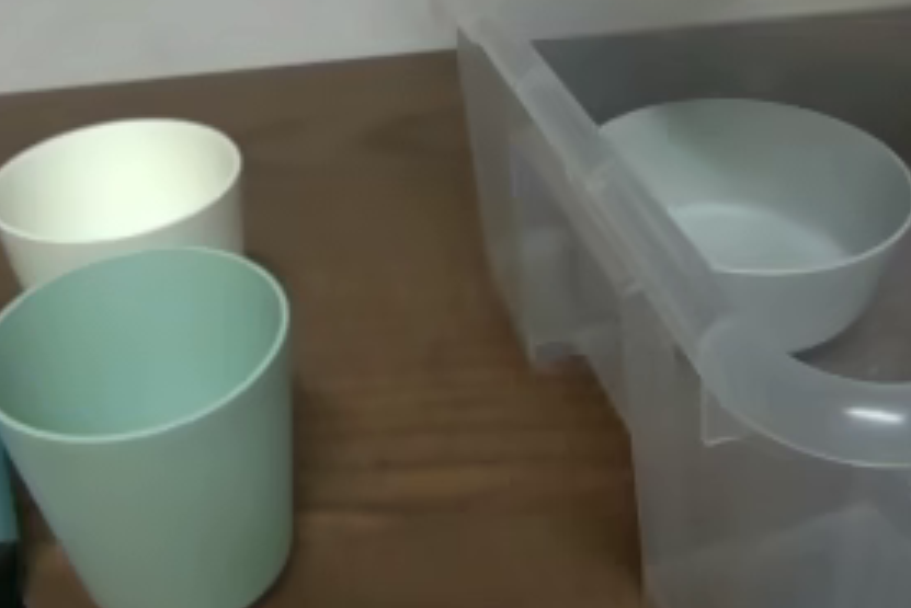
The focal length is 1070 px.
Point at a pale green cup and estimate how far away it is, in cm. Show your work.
Position in the image: (133, 359)
Edge pixels: (89, 267), (262, 591)
Apparent size = sqrt((262 - 89)^2 + (591 - 267)^2) = 367 px
Physical size ≈ 10.2 cm
Distance from the camera = focal length * physical size / apparent size = 1070 * 10.2 / 367 = 29.7 cm
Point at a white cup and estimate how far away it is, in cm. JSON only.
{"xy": [126, 188], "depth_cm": 36.5}
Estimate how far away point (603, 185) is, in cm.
21.6
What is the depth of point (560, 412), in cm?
36.1
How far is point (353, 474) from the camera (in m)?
0.340
